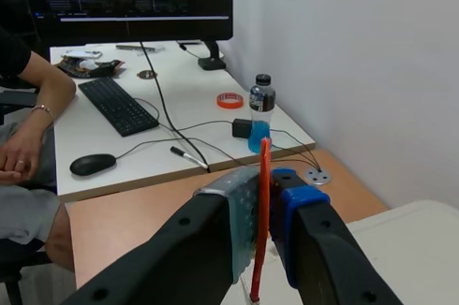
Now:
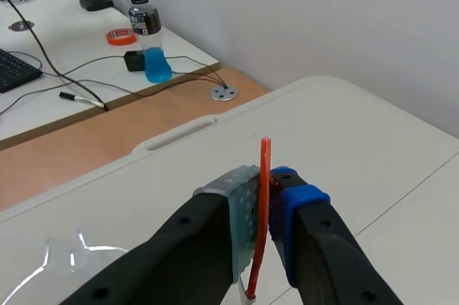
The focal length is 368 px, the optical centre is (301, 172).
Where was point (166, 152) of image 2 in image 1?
hidden
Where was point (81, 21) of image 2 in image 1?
[197, 79]
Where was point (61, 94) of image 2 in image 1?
[172, 148]
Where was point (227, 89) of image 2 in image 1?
[320, 173]
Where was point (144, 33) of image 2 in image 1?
[259, 109]
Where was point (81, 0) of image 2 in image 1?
[199, 59]
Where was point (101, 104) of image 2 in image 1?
[205, 165]
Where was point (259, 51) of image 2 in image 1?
[360, 145]
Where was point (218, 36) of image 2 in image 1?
[321, 120]
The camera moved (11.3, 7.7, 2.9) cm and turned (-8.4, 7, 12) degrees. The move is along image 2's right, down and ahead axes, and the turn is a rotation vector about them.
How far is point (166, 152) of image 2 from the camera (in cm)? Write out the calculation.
In image 1: hidden, so can't triangulate
Depth ≈ 46.2 cm
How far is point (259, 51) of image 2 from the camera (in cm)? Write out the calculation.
In image 1: (360, 145)
Lens distortion: small
With the camera's turn undone = (360, 145) rotated by (8.4, -7, -12) degrees = (303, 83)
Parallax in x = 303 - 259 = 44 px
Pixels from centre = 303 - 301 = 2 px
Depth = (focal length * move right - pixels from centre * move ahead) / parallax = (368 * 11.3 - 2 * 2.9) / 44 = (4158.4 - 5.8) / 44 = 4152.6 / 44 = 94.4 cm
